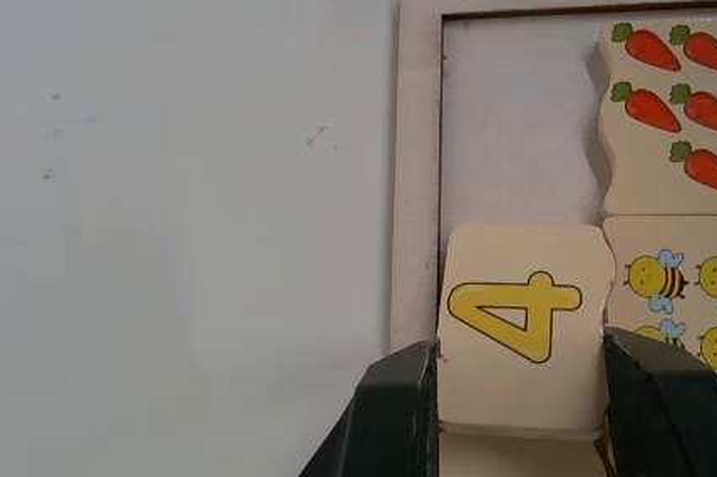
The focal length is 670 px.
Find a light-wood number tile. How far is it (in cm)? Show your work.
Location: (526, 288)
Opposite edges: (518, 428), (529, 226)
Size in pixels = √((529 - 518)² + (428 - 226)²) = 202 px
True size ≈ 3.4 cm
Depth = focal length · true size / size in pixels = 670 · 3.4 / 202 = 11.3 cm
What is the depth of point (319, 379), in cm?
12.5
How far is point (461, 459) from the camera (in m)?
0.110
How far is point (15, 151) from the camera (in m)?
0.144
